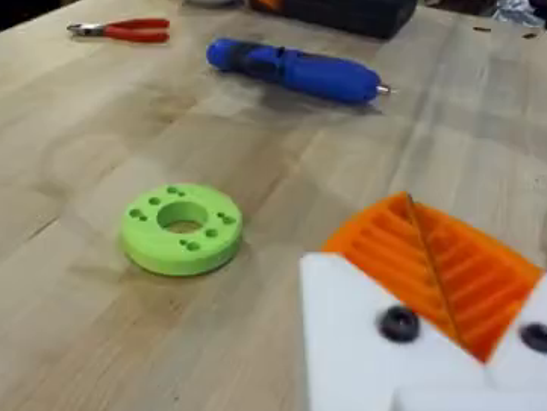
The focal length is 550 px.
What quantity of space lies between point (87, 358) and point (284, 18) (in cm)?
63.7

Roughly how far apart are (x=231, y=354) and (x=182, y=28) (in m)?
0.562

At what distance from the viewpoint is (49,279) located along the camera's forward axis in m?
0.381

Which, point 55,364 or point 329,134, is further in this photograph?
point 329,134

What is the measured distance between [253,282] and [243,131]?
0.695ft

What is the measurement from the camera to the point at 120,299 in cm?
37.0

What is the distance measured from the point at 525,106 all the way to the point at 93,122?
486 millimetres

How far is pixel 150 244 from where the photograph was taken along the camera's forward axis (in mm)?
384

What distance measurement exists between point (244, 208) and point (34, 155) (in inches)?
7.99

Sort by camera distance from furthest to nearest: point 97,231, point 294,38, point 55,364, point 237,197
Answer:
point 294,38, point 237,197, point 97,231, point 55,364

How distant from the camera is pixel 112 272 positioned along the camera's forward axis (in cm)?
39.0

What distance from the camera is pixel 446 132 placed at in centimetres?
58.4

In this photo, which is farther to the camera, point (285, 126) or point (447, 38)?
point (447, 38)

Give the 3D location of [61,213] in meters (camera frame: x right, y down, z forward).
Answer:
(-0.168, 0.006, 0.437)

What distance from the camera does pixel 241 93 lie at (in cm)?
62.2

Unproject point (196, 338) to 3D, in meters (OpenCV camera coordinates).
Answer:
(-0.049, 0.084, 0.350)

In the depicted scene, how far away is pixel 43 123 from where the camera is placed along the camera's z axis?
54.3 centimetres

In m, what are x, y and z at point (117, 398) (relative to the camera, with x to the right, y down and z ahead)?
(-0.088, 0.108, 0.314)

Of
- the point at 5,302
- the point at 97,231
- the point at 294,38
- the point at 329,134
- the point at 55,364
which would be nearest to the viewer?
the point at 55,364

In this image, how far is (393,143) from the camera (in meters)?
0.559

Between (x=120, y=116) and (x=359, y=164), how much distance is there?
0.248 m

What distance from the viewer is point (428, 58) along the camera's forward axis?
0.741 m

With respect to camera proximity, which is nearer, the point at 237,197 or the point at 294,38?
the point at 237,197
